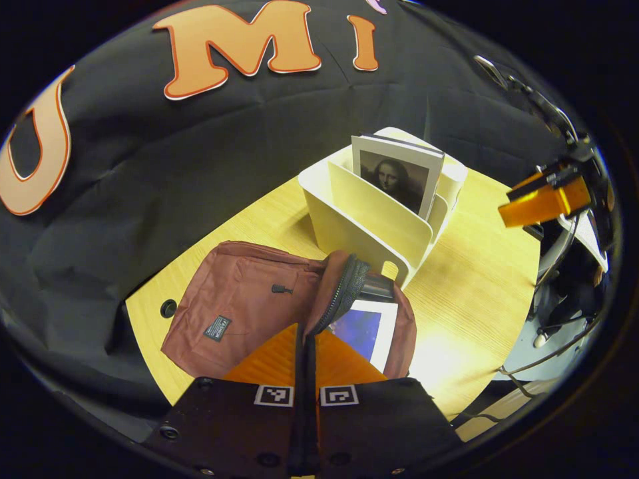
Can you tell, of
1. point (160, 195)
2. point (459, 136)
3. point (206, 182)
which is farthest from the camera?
point (459, 136)

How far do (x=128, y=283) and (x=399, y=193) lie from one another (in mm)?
687

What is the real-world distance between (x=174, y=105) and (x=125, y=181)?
0.189m

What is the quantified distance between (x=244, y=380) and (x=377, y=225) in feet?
1.294

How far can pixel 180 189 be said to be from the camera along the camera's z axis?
38.7 centimetres

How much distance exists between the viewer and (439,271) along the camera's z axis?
40.1 cm

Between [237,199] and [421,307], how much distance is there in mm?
532

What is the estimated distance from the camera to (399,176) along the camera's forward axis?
341mm

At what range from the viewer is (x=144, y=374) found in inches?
11.24

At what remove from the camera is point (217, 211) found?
0.515m

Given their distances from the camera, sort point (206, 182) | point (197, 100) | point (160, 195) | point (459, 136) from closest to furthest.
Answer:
point (197, 100) < point (160, 195) < point (206, 182) < point (459, 136)

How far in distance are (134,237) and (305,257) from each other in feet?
1.344

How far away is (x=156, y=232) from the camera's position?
39.7 cm

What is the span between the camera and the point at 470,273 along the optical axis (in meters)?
0.386

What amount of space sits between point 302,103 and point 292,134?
0.109 m

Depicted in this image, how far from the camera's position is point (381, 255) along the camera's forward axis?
12.61 inches

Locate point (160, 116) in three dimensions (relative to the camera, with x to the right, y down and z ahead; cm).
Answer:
(-27.4, -25.5, 23.7)

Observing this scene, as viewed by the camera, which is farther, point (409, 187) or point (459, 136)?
point (459, 136)

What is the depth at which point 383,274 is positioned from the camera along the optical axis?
36.0cm

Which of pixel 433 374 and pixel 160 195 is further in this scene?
pixel 160 195

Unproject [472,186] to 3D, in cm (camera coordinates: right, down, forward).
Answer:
(53.1, -20.6, 57.5)

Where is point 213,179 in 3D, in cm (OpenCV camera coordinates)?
(-24.6, -16.4, 43.8)

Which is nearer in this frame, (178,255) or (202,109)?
(202,109)
